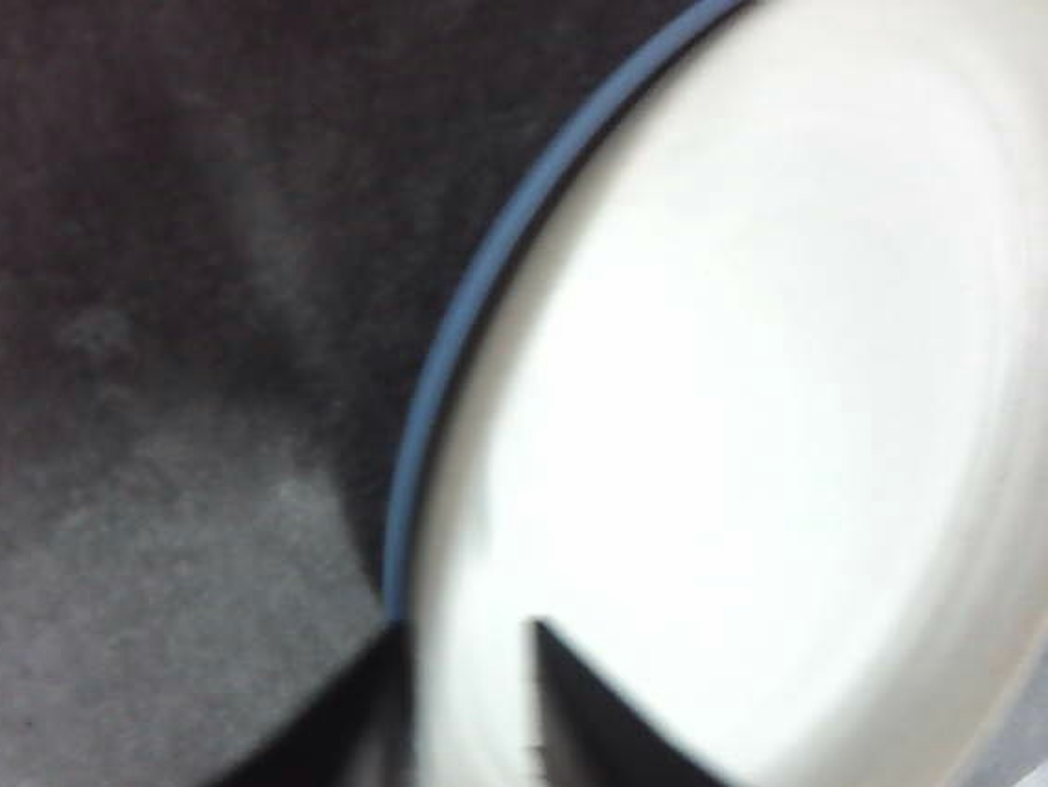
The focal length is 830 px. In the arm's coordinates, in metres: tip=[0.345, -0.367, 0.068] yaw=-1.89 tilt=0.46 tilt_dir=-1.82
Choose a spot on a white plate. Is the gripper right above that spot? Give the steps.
White plate: at (743, 450)
Going straight down, the gripper lands at: (401, 560)
Gap right in the picture ~ 0.070 m
Gap up in the picture ~ 0.012 m
Picture right, in the arm's axes = (cos(yaw), sin(yaw)) = (cos(-1.89), sin(-1.89)) = (-0.314, -0.949)
Picture up, in the arm's axes = (-sin(yaw), cos(yaw)) = (0.949, -0.314)
Move = gap right * picture right + gap up * picture up = 0.070 * (-0.314, -0.949) + 0.012 * (0.949, -0.314) = (-0.011, -0.070) m
New position = tip + move = (0.345, -0.367) + (-0.011, -0.070) = (0.334, -0.437) m
Distance to move = sqrt((-0.011)**2 + (-0.070)**2) = 0.071 m
Lined up (within 0.02 m)? 0.071 >= 0.02, so no
